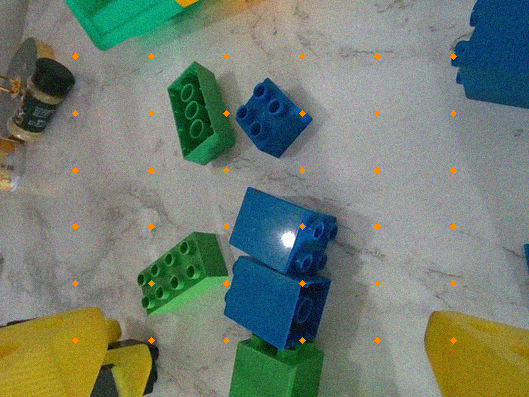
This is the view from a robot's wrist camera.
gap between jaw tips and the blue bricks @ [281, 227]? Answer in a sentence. The separation between the fingertips and the blue bricks @ [281, 227] measures 64 mm.
